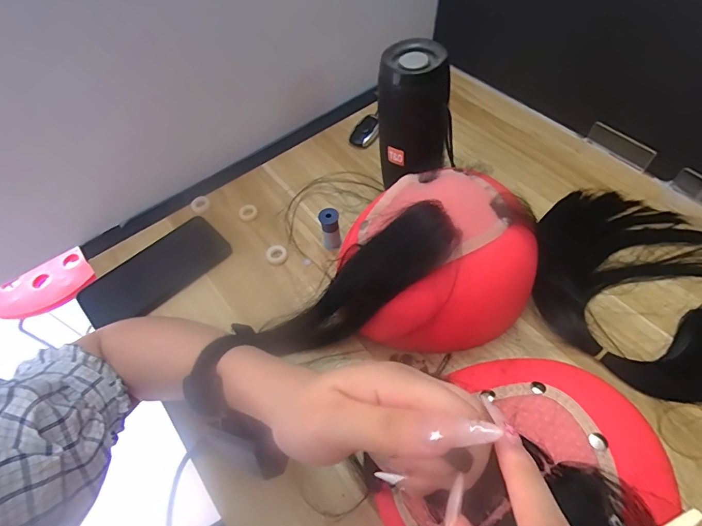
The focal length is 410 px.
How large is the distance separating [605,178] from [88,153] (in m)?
0.570

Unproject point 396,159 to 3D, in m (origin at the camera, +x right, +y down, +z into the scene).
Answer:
(0.047, -0.109, 0.427)

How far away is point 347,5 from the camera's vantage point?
490mm

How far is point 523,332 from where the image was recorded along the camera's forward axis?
0.397 m

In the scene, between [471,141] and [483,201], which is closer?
[483,201]

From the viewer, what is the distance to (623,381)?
369 millimetres

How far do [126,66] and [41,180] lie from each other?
0.513ft

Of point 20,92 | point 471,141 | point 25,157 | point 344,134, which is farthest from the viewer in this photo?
point 344,134

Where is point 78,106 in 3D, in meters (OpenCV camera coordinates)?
(-0.192, -0.111, 0.287)

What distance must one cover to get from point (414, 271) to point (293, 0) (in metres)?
0.306

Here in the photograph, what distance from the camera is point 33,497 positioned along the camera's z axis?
219mm

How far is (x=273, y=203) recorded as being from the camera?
1.708ft

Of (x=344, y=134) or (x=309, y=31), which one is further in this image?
(x=344, y=134)

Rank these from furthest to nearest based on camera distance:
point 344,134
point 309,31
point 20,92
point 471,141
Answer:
point 344,134 > point 471,141 > point 309,31 > point 20,92

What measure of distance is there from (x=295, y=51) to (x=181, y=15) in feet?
0.680

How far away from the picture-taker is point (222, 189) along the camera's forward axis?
54.3 centimetres

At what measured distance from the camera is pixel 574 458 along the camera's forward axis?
0.226 metres

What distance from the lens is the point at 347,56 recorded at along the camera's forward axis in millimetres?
552

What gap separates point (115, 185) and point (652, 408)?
1.825ft

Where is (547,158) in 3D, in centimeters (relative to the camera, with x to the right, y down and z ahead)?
(25.8, -13.7, 53.3)

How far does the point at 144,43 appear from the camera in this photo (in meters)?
0.271

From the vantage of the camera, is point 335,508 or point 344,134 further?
point 344,134

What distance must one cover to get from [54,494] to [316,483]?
0.182 m
